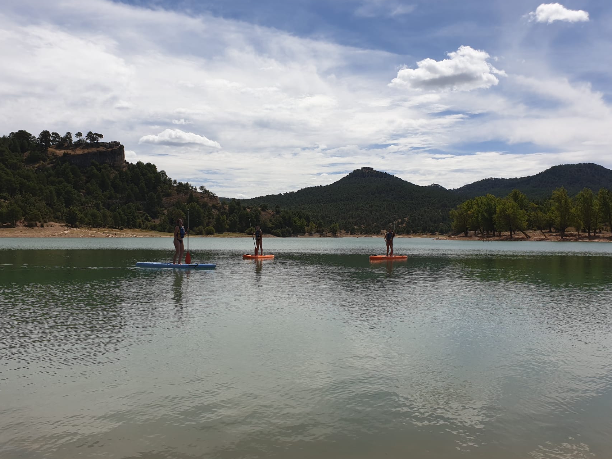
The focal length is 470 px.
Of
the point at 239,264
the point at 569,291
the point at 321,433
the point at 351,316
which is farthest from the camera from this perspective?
the point at 239,264

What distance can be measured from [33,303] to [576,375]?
22.0m

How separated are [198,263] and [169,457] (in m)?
37.4

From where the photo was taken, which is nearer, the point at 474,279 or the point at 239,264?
the point at 474,279

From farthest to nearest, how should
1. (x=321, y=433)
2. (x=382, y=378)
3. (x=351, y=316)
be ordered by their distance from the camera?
(x=351, y=316) → (x=382, y=378) → (x=321, y=433)

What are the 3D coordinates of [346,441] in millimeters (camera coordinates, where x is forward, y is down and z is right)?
(8328, 3746, 714)

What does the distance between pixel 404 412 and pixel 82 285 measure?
24249mm

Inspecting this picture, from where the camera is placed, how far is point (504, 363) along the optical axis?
13.4 meters

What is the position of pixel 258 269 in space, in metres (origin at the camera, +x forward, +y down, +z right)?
(42.85, 3.65, -4.34)

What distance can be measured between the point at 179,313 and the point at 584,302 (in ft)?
66.8

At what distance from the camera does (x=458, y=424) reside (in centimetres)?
920

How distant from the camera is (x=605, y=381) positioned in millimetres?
11906

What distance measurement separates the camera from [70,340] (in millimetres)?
15226

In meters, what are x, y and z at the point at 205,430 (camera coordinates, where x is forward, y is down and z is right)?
(8.69, 3.72, -1.85)

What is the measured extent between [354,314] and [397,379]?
29.0 ft

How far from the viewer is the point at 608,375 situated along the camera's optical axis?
492 inches

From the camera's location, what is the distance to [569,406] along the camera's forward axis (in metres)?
10.2

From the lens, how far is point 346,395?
10.7 metres

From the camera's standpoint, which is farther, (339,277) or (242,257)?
(242,257)

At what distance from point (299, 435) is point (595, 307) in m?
20.4

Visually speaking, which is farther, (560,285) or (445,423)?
(560,285)

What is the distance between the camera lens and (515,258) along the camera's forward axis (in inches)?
2545

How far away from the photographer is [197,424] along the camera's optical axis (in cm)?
893
